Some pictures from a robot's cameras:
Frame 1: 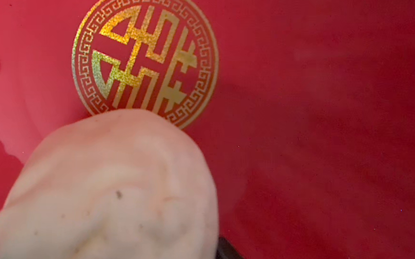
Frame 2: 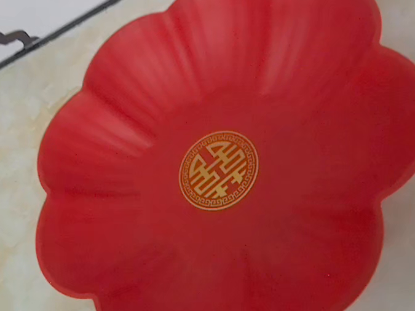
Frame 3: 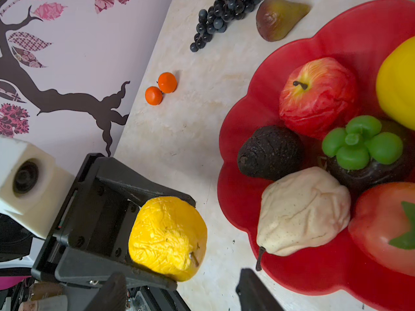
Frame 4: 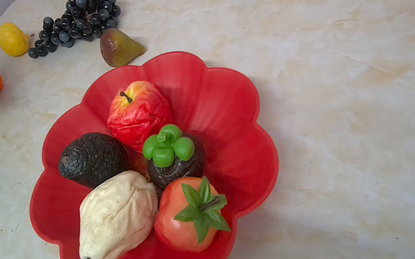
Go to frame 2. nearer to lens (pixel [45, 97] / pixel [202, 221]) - Pixel [202, 221].
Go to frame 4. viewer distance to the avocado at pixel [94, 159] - 24 cm.
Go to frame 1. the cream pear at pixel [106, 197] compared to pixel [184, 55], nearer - The cream pear at pixel [106, 197].
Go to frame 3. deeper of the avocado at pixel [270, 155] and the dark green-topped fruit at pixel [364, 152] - The avocado.
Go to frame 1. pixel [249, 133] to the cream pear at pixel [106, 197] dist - 8 cm.
